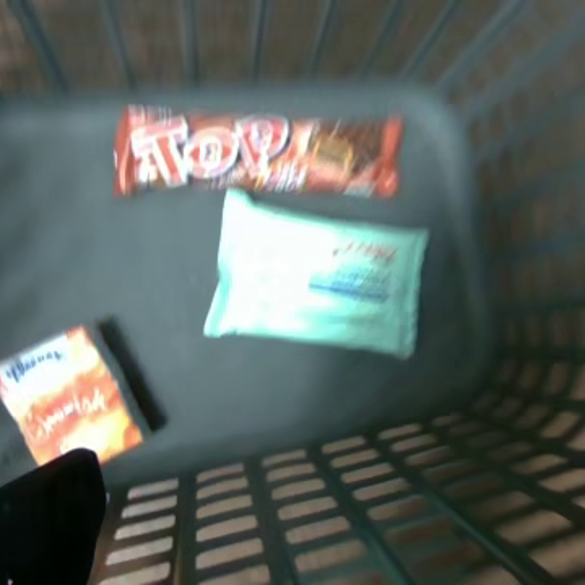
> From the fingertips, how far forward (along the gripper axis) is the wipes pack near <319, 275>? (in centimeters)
The axial distance from the jaws to the wipes pack near <319, 275> is 21.8 cm.
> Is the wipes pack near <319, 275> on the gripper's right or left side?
Relative to my fingers, the wipes pack near <319, 275> is on my left.
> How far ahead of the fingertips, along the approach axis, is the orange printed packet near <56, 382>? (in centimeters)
The axial distance from the jaws to the orange printed packet near <56, 382> is 15.4 cm.
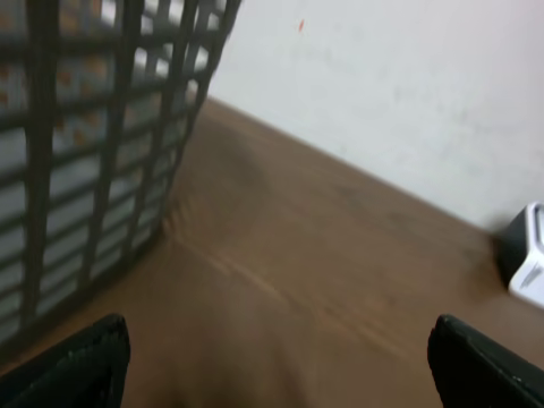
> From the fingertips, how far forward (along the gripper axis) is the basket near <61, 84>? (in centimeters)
The axial distance from the jaws to the basket near <61, 84> is 5.8 cm.
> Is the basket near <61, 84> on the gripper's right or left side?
Relative to my fingers, the basket near <61, 84> is on my left.
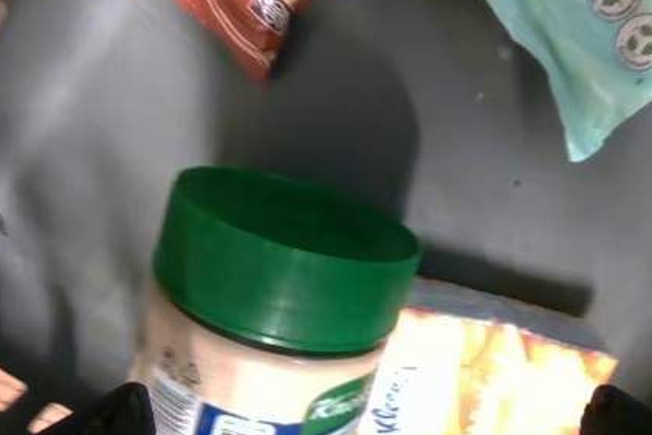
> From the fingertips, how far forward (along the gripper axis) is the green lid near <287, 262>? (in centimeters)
The axial distance from the jaws to the green lid near <287, 262> is 2.0 cm.
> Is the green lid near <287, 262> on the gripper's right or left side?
Relative to my fingers, the green lid near <287, 262> is on my left.
